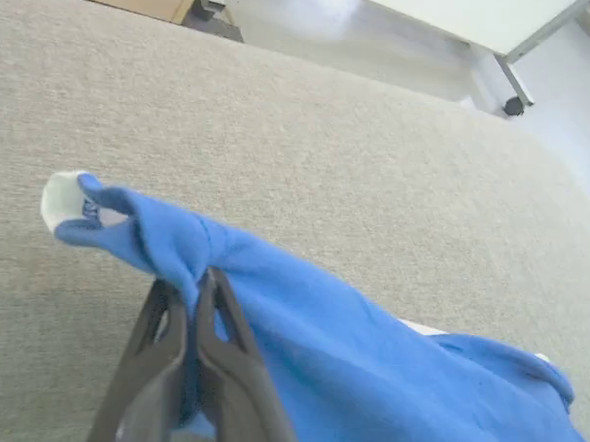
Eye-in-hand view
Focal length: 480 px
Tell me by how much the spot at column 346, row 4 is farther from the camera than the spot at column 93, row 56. Approx. 1089 mm
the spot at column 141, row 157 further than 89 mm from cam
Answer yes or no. Yes
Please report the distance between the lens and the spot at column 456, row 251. Approx. 357 mm
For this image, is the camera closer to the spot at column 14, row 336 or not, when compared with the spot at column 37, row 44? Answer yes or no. Yes
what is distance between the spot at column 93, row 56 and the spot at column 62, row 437 Approx. 186 mm
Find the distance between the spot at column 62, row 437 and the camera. Approx. 140 mm
